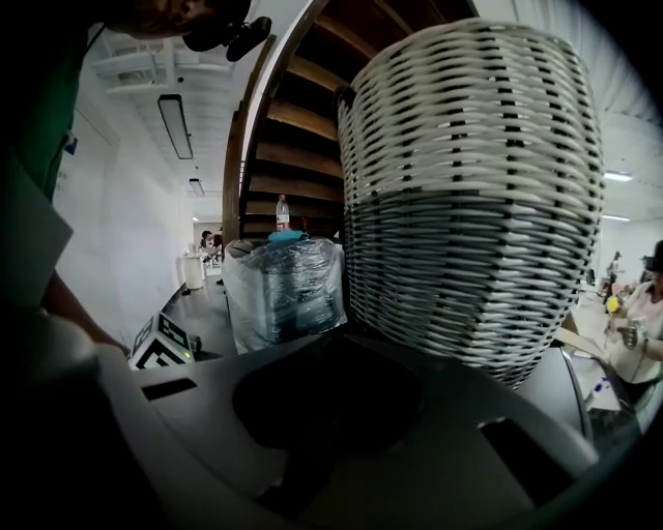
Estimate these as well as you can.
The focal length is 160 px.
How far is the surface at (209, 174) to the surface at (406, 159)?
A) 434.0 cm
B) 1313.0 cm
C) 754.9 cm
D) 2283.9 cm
A
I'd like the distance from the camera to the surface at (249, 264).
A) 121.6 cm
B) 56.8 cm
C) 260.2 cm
B
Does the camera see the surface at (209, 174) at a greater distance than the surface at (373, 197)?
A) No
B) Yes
B
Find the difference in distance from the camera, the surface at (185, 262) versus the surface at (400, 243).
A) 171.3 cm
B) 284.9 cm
B
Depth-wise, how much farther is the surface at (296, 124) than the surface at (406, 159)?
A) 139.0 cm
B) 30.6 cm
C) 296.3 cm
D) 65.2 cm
D
